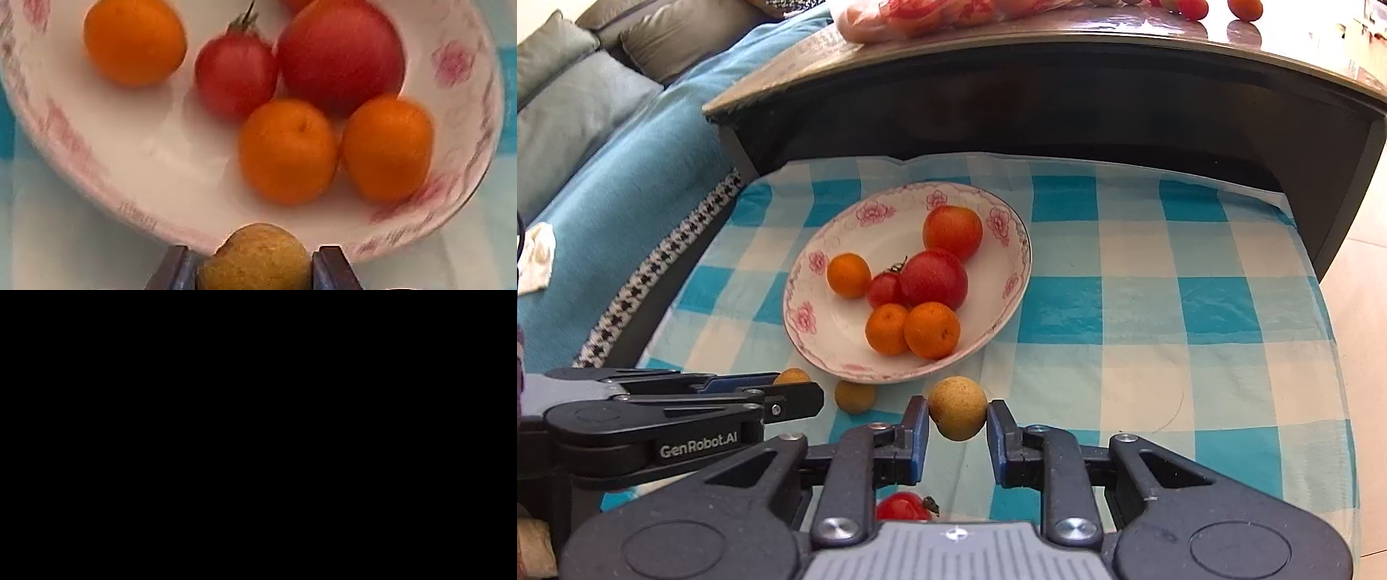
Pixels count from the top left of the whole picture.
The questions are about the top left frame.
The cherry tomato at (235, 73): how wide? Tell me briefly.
Something like 3.0cm.
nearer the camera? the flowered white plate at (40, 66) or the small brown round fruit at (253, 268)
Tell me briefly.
The small brown round fruit, I think.
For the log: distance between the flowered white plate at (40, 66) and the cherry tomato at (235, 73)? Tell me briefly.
My estimate is 6.5cm.
